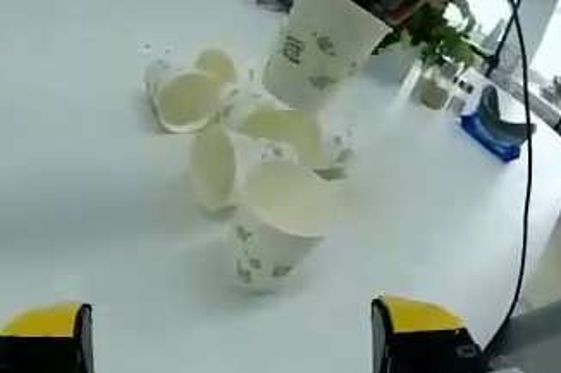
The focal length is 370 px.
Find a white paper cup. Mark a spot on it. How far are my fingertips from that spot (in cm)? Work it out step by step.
Where the fingertips would meet: pixel (223, 276), depth: about 12.4 cm
White paper cup: pixel (183, 95), depth: about 38.5 cm
Ahead = object depth - fingertip depth = 38.5 - 12.4 = 26.1 cm
Right of the fingertips: about -4.7 cm
Down from the fingertips: about -9.4 cm
Straight-line distance = sqrt(ahead^2 + right^2 + down^2) = sqrt(26.1^2 + (-4.7)^2 + (-9.4)^2) = 28.1 cm
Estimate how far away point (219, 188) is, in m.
0.311
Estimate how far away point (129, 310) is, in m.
0.223
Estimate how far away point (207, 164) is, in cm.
32.2
